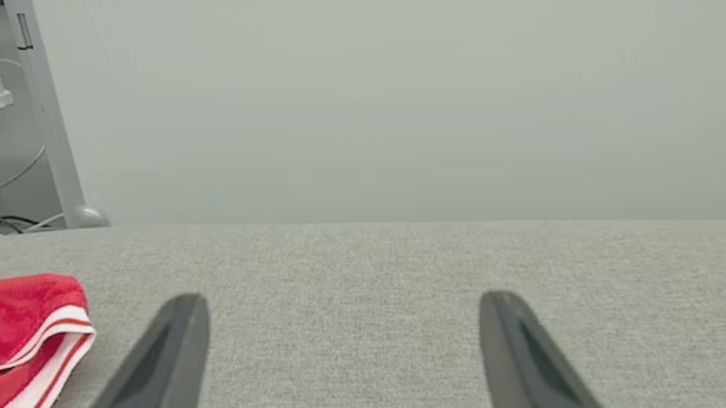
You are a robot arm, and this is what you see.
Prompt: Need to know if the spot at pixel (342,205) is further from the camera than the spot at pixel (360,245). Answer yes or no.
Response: yes

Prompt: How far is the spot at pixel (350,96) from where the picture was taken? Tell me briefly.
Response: Roughly 26.7 in from the viewpoint.

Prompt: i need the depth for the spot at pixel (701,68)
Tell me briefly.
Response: About 25.9 in from the camera.

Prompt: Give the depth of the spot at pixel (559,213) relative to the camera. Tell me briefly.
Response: It's about 28.9 in away.

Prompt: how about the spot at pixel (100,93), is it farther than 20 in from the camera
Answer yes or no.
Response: yes

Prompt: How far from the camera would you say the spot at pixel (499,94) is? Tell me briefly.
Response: Roughly 26.5 in from the viewpoint.

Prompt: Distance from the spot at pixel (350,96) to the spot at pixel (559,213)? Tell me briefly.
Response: 10.1 in

